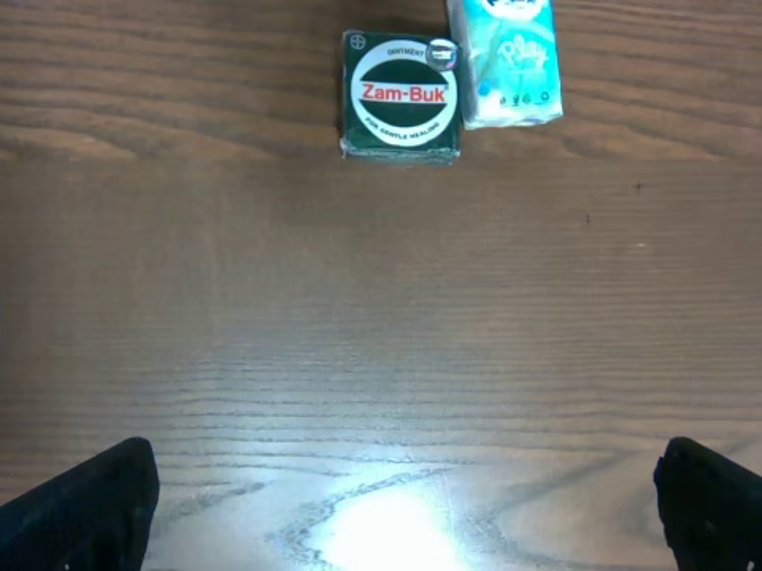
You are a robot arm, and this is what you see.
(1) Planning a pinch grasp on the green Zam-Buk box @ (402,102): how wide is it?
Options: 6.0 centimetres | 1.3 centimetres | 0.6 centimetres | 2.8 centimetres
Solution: 6.0 centimetres
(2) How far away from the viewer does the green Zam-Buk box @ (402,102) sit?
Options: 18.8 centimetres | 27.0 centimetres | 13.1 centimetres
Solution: 27.0 centimetres
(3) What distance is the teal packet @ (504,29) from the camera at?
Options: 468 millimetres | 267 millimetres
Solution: 267 millimetres
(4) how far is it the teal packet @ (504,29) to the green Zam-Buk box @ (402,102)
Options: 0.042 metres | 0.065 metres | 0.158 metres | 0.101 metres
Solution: 0.065 metres
